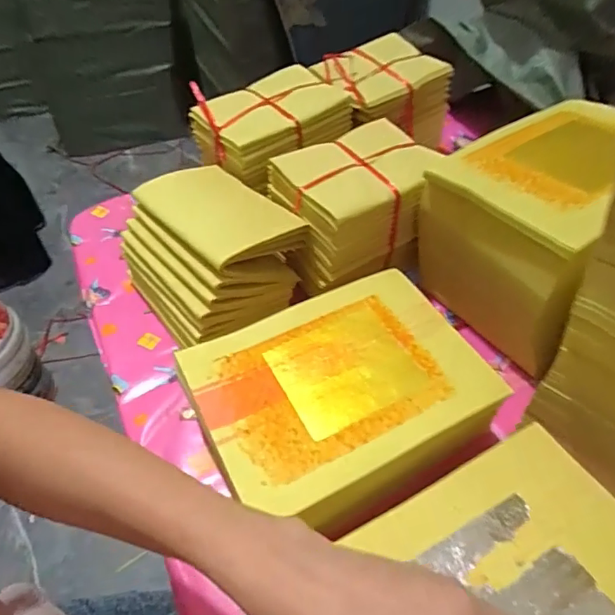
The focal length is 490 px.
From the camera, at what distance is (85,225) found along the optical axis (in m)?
0.65

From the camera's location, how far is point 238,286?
18.36 inches

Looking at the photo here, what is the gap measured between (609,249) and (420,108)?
41.7 centimetres

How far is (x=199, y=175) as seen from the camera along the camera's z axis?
1.787 feet

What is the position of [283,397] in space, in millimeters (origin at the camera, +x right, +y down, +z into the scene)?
(-18, 70, 385)

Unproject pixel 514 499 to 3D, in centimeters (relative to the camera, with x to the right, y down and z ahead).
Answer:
(14.0, 13.0, 33.3)

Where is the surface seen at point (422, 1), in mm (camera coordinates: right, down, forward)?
(284, -757, 1218)

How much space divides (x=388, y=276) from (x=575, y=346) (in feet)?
0.55

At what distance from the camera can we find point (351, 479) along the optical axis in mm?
340

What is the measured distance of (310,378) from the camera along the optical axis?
39.5 centimetres

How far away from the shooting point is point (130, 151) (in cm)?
203.8

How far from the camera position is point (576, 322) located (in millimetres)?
349

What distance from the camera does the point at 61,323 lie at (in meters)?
1.49

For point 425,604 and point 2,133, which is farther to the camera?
point 2,133

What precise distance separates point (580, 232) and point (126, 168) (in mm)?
1997

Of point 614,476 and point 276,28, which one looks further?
point 276,28

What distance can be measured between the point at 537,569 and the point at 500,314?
10.11 inches

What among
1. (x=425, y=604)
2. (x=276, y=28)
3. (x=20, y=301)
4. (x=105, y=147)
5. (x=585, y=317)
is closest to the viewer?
(x=425, y=604)

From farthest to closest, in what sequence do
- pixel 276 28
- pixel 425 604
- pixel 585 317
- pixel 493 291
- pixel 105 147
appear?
pixel 105 147, pixel 276 28, pixel 493 291, pixel 585 317, pixel 425 604

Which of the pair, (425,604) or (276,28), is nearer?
(425,604)

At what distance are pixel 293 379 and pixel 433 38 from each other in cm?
60.1

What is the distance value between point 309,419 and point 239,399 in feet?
0.19

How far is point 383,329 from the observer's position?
425 millimetres
